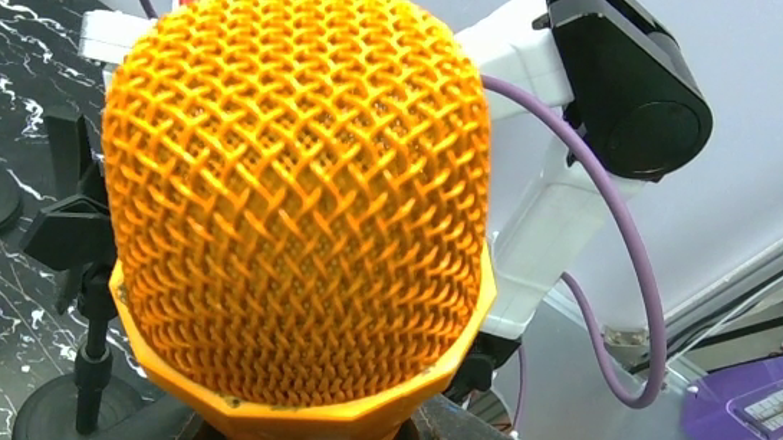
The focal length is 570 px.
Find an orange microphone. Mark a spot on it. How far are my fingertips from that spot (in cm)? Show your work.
Where the fingertips would meet: at (312, 361), depth ≈ 14.9 cm
Orange microphone: at (296, 128), depth ≈ 4.8 cm
Ahead = object depth − fingertip depth = 4.8 − 14.9 = -10.1 cm
Right of the fingertips ≈ 0.0 cm
Down from the fingertips ≈ -3.2 cm
Straight-line distance = √(ahead² + right² + down²) = √((-10.1)² + 0.0² + (-3.2)²) = 10.6 cm
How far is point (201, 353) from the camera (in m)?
0.062
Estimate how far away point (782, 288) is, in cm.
66.0
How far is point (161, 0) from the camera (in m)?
0.832
